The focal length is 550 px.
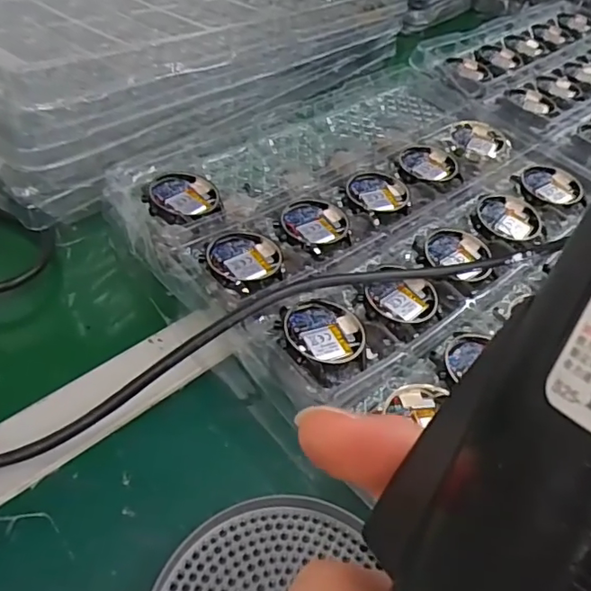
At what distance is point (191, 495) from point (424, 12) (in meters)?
0.650

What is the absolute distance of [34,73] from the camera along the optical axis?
313 millimetres

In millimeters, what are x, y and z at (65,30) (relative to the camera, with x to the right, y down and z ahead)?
(-164, -189, 388)

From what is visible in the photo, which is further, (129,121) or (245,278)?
(129,121)

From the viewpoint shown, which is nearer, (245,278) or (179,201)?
(245,278)

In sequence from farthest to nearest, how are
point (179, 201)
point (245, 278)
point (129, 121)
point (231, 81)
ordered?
point (231, 81) > point (129, 121) > point (179, 201) > point (245, 278)

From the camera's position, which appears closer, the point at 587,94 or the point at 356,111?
the point at 356,111

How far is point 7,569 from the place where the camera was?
0.752 feet

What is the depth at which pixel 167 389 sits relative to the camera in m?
0.303

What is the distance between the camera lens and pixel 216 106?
448 mm

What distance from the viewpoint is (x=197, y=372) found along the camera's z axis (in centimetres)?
31.4

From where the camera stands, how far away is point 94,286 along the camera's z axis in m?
0.448

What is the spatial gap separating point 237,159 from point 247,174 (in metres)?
0.018

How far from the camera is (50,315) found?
42.0 cm

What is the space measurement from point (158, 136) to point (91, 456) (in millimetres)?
248

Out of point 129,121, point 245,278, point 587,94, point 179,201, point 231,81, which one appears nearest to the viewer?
point 245,278

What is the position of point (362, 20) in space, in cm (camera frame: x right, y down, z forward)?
(6.5, -26.9, 53.3)

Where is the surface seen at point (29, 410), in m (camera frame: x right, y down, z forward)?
(-0.140, 0.061, 0.288)

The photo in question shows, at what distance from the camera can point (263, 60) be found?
46.2 cm

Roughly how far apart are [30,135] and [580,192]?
1.236 ft

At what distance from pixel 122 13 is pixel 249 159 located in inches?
6.10

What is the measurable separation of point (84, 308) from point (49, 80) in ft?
0.620

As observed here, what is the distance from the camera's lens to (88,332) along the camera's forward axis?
47.0cm
